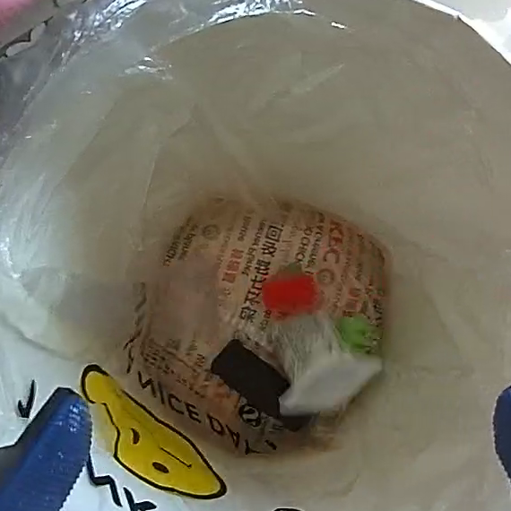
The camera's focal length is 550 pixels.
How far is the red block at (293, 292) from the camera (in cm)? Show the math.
True size ≈ 4.7 cm
Edges: (261, 298), (318, 288)
Size in pixels = sqrt((318 - 261)^2 + (298 - 288)^2) = 58 px
Depth = focal length * true size / size in pixels = 550 * 4.7 / 58 = 44.6 cm
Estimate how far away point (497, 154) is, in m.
0.222
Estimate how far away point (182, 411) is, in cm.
37.1
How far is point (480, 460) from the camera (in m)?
0.225
